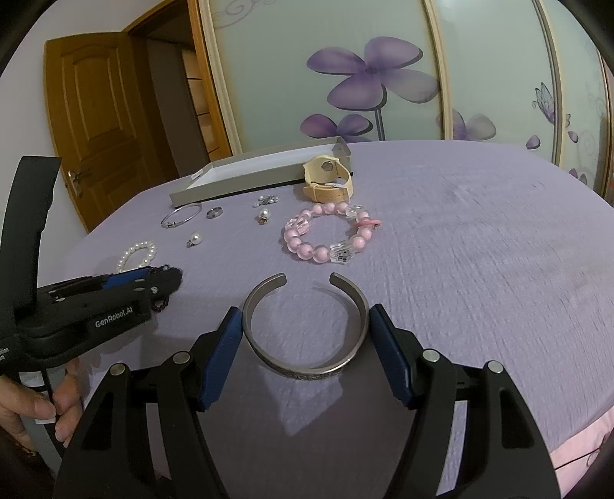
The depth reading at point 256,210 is 27.6cm.
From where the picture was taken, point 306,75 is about 66.7cm away.
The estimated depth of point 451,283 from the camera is 13.3cm.
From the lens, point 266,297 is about 15.7cm away.
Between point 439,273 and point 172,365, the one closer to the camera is point 172,365.
